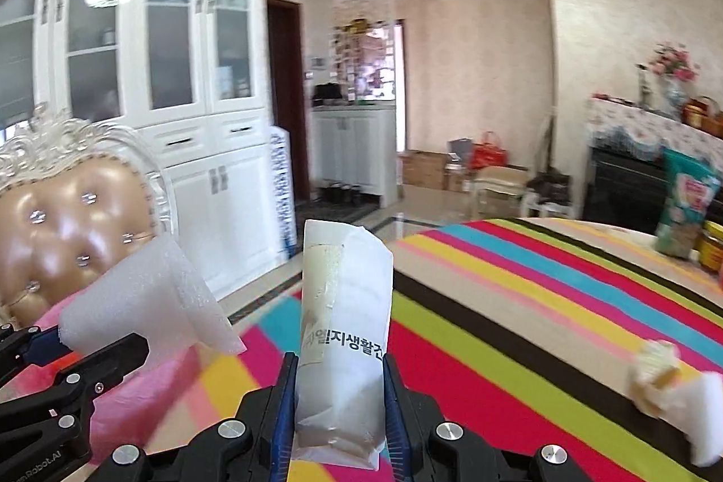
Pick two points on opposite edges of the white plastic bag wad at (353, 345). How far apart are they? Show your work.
True size ≈ 2.9 cm
Opposite edges: (301, 342), (386, 347)
Apparent size = √((386 - 301)² + (347 - 342)²) = 85 px
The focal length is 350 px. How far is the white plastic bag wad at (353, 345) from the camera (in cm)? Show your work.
Distance = focal length · true size / apparent size = 350 · 2.9 / 85 = 11.9 cm
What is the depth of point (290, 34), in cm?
272.1
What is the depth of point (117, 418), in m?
0.26
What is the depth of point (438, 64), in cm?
342.9
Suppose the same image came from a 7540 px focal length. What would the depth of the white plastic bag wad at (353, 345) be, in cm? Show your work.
Distance = focal length · true size / apparent size = 7540 · 2.9 / 85 = 257.2 cm
